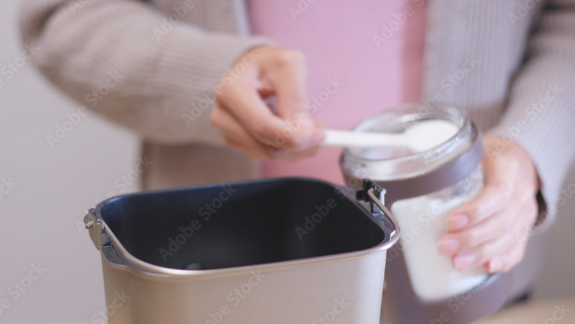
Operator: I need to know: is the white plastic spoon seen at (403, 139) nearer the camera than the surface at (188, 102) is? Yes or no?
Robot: Yes.
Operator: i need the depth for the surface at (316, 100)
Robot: 899 mm.
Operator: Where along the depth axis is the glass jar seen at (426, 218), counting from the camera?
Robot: 639 mm.
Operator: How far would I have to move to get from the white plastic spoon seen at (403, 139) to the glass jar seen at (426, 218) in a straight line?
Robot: 79 mm.
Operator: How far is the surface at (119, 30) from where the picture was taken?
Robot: 846 mm.
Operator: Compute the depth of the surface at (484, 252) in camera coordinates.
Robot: 681 mm.
